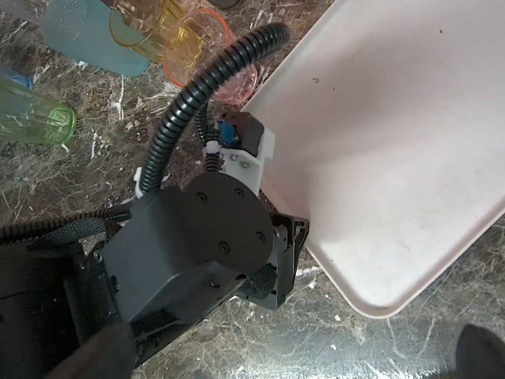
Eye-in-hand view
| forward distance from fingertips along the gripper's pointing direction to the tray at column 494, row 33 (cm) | 29.5 |
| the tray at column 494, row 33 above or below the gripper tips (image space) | above |
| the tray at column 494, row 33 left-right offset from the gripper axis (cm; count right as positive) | +20.3 |
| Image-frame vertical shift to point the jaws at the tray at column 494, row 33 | up |
